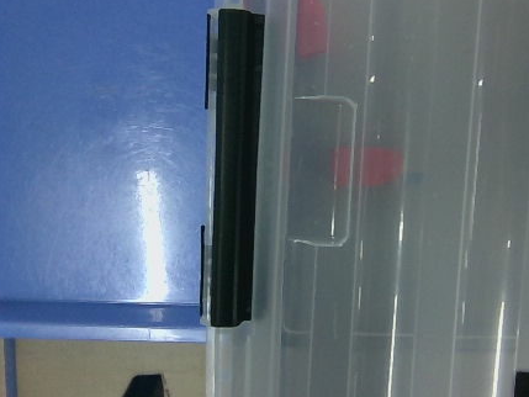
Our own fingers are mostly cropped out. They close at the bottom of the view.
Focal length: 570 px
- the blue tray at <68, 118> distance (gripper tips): 40 centimetres.
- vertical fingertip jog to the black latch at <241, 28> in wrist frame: 12 centimetres up.
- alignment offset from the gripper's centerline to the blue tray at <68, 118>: 21 centimetres to the left and 7 centimetres up.
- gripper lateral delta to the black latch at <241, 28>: 4 centimetres to the left.
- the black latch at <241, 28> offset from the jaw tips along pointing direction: 17 centimetres.
